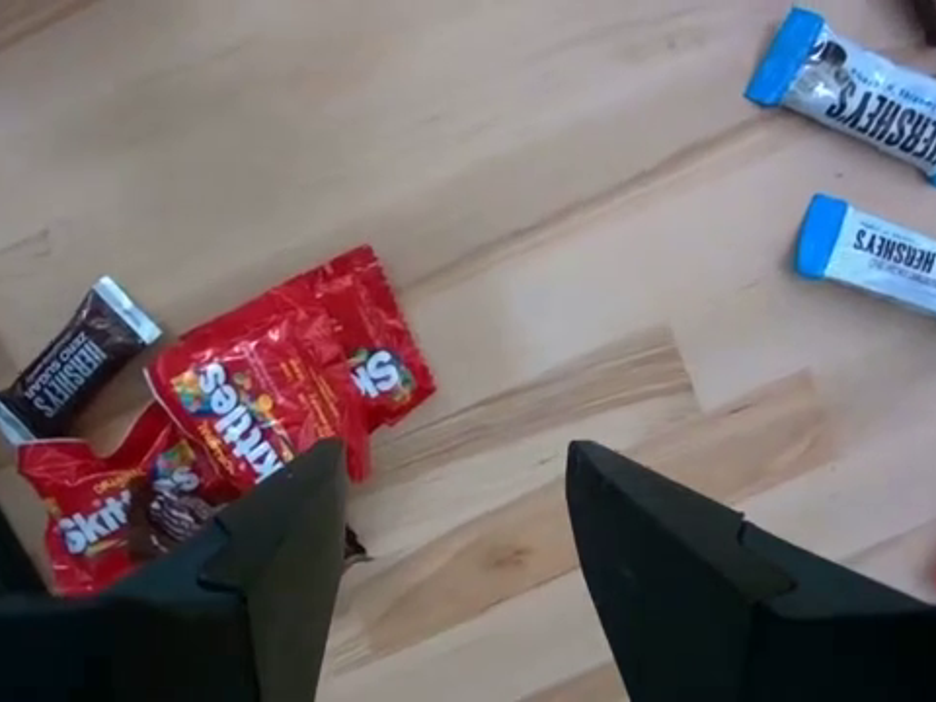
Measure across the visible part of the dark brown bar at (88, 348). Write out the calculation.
Actual span ≈ 7.2 cm
Edge pixels: (5, 432), (134, 302)
Span in the image = √((134 - 5)² + (432 - 302)²) = 183 px
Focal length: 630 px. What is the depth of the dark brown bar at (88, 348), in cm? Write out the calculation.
Depth = focal length · actual span / span in the image = 630 · 7.2 / 183 = 24.8 cm
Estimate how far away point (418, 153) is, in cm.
24.4
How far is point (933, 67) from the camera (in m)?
0.246
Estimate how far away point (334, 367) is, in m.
0.241
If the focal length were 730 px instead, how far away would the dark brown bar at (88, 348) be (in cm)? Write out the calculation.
Depth = focal length · actual span / span in the image = 730 · 7.2 / 183 = 28.7 cm
